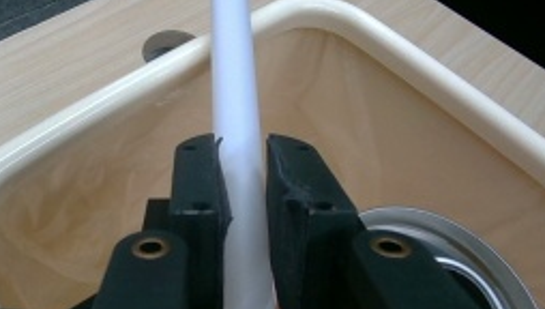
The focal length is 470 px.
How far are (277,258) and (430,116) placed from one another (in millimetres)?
109

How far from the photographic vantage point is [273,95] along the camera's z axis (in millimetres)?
200

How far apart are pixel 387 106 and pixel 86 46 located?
239 millimetres

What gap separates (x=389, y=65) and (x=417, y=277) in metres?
0.12

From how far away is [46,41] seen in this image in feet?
1.05

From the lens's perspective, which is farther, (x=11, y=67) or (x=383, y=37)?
(x=11, y=67)

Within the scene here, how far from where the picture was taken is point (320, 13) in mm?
170

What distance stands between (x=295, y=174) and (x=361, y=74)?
0.11 meters

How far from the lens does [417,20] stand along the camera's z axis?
17.34 inches

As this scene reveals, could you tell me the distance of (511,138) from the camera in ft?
0.53

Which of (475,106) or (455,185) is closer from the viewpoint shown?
(475,106)

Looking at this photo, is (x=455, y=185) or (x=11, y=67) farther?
(x=11, y=67)

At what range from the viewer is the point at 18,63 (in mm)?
303

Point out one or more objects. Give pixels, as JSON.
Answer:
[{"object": "white stick", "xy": [230, 48]}]

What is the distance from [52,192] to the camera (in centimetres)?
12.2

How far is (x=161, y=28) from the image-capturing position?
1.171 ft

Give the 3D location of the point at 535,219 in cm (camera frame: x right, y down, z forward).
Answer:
(8.7, 2.2, 16.9)

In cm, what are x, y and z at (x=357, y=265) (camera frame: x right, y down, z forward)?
(1.2, 1.6, 6.9)
